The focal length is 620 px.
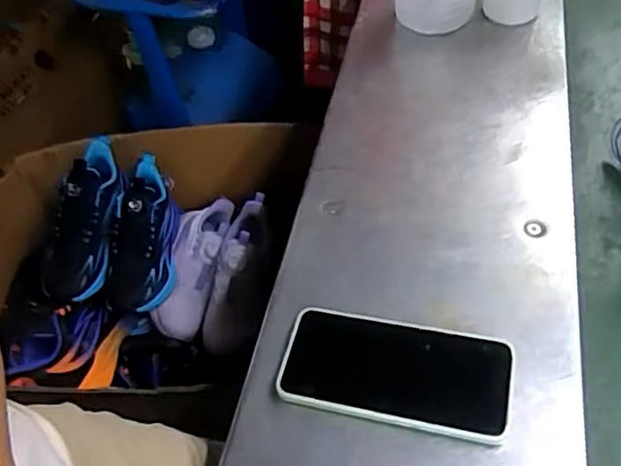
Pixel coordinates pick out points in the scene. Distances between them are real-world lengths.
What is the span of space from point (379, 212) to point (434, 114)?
0.133 metres

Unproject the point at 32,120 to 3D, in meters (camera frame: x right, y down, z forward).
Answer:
(-0.649, -0.264, 1.434)

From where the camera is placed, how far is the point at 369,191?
0.570 m

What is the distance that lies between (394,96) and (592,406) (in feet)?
1.168

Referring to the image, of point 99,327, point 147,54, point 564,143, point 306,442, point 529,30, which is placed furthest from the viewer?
point 147,54

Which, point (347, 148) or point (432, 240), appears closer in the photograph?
point (432, 240)

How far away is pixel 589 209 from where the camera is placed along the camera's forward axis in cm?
54.5

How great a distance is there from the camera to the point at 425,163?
585 millimetres

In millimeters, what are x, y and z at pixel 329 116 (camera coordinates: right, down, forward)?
(20, -120, 635)

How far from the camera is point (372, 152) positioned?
0.595 m

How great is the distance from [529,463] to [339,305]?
0.568ft

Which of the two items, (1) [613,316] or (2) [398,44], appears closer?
(1) [613,316]

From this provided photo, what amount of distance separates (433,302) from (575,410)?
12.4cm

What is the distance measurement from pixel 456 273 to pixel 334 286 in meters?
0.099

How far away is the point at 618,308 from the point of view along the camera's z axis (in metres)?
0.489

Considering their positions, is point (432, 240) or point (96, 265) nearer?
point (432, 240)

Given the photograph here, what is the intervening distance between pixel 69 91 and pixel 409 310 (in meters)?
1.178

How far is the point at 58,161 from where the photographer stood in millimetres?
910

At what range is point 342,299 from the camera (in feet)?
1.596

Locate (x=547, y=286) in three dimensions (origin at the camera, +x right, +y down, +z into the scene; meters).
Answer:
(0.187, 0.042, 0.486)

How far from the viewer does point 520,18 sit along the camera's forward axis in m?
0.706

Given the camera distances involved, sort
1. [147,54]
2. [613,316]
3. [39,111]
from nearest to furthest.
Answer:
1. [613,316]
2. [147,54]
3. [39,111]

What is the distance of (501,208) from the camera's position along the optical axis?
0.540m
